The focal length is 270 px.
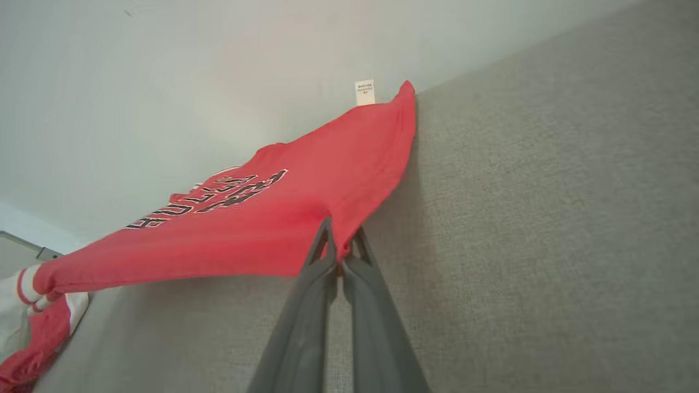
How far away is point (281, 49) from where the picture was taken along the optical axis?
40.7cm

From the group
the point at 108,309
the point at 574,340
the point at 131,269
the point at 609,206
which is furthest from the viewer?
the point at 108,309

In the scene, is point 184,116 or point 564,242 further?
point 184,116

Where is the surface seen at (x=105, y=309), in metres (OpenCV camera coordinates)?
(-0.357, 0.135, 0.373)

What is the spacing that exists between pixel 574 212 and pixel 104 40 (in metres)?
0.65

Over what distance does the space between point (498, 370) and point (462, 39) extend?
1.394 ft

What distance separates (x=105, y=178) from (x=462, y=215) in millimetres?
826

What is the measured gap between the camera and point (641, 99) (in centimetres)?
17.9

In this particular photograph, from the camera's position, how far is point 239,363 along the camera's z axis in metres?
0.20

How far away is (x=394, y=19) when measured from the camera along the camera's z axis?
368mm

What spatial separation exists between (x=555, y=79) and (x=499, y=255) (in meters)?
0.19

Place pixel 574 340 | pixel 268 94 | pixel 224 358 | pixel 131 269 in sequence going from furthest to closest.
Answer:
pixel 268 94 > pixel 224 358 > pixel 131 269 > pixel 574 340

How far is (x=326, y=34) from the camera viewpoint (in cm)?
38.7

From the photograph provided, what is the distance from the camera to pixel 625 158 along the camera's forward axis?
0.16 metres

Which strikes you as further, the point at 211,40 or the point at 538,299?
the point at 211,40

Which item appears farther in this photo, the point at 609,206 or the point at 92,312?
the point at 92,312

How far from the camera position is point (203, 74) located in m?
0.44

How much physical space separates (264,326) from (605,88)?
1.075ft

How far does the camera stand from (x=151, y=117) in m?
0.51

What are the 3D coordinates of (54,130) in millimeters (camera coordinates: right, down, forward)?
(-642, -187, 541)

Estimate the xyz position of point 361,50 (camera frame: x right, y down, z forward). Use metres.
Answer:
(0.015, -0.253, 0.401)

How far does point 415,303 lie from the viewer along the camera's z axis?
168 mm

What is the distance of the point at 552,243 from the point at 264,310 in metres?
0.21
